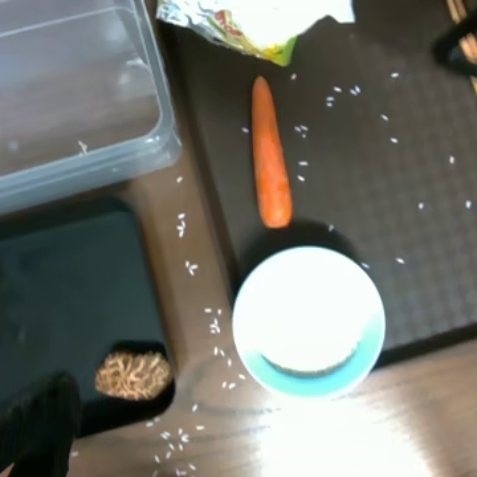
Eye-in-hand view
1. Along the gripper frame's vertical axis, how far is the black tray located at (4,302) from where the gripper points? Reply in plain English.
Go 14.4 cm down.
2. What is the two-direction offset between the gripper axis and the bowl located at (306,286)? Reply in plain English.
Shift 1.8 cm right and 12.2 cm down.
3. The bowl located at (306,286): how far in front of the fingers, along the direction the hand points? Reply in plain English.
That'd be 23.5 cm.
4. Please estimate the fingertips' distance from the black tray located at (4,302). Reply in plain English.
My estimate: 37.6 cm.
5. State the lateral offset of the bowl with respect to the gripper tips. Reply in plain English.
Just about 1.8 cm right.
